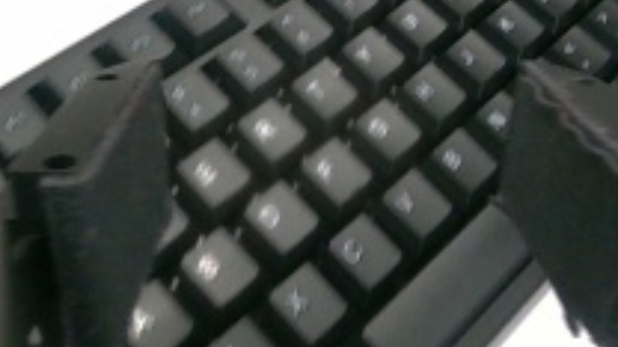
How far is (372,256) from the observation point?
0.15 m

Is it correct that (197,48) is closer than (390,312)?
No

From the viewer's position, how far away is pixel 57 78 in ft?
0.52

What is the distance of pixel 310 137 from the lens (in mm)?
166

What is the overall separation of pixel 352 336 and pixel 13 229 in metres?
0.09

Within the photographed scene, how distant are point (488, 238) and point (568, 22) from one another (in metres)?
0.08

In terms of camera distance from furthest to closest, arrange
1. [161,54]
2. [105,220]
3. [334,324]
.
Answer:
[161,54], [334,324], [105,220]

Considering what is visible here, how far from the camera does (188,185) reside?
0.502 feet

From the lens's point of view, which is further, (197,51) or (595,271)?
(197,51)

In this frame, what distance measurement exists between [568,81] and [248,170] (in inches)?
3.20

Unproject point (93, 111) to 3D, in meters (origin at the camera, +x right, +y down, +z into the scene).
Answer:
(-0.031, -0.009, 0.092)

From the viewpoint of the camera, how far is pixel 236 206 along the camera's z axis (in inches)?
6.10

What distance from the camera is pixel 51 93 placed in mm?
160

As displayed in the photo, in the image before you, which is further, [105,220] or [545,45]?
[545,45]

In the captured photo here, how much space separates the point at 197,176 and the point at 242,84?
0.03 metres

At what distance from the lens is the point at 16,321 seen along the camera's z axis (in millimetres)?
65

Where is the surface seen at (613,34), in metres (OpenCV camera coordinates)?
(0.092, -0.042, 0.195)

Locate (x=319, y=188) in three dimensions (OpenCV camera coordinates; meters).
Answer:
(0.002, 0.004, 0.158)

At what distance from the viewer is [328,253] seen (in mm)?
152

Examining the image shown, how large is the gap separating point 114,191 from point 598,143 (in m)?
0.07

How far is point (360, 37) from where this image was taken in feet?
0.59

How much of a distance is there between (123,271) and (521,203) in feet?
0.21

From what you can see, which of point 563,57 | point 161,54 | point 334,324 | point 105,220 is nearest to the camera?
point 105,220
